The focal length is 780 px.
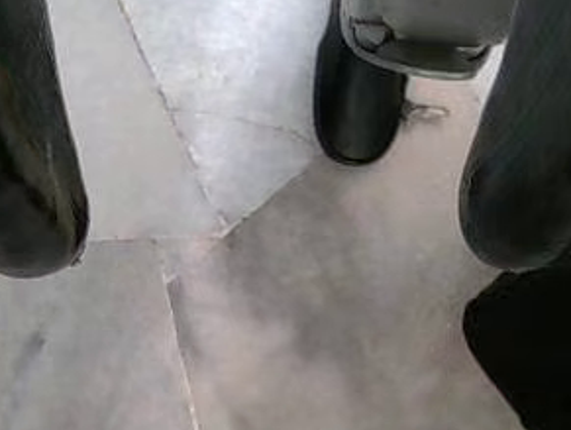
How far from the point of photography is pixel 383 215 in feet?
1.862

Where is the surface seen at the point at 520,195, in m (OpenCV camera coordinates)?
(0.027, -0.002, 0.090)

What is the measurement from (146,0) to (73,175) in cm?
50.2

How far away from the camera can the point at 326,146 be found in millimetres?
558

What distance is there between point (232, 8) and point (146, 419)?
297mm

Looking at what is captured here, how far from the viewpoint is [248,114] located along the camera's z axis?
0.569 m

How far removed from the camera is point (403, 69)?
1.116ft

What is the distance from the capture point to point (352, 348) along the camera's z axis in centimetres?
55.4

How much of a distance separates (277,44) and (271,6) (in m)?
0.027

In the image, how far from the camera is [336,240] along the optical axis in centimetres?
56.4

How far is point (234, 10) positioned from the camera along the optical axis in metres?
0.575

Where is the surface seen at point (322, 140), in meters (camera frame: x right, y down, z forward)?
(0.026, -0.051, 0.557)

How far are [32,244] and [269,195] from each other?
0.476 metres

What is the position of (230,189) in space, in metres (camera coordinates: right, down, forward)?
(-0.039, -0.017, 0.563)

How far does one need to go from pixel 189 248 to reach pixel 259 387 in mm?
111

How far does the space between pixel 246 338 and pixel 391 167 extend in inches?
6.32

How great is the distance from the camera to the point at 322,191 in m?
0.567

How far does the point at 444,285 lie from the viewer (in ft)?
1.848
